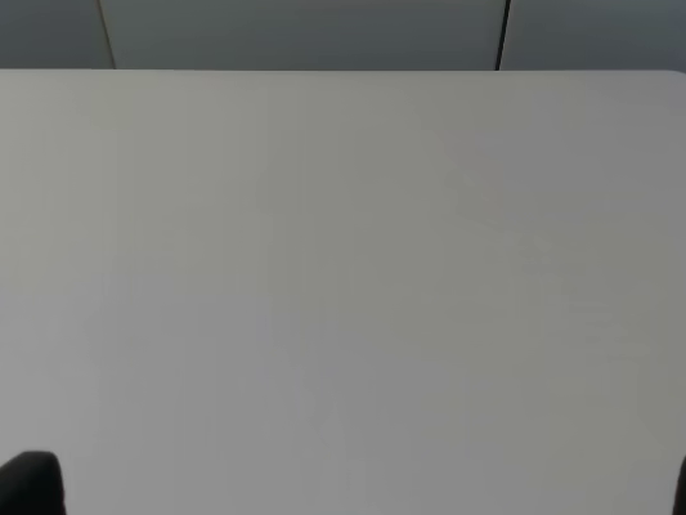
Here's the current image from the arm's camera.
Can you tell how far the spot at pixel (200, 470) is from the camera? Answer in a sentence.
The camera is 403 mm from the spot at pixel (200, 470).
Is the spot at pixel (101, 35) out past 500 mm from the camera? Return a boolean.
true
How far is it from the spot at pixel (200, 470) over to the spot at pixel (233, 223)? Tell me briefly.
Close to 180 mm.
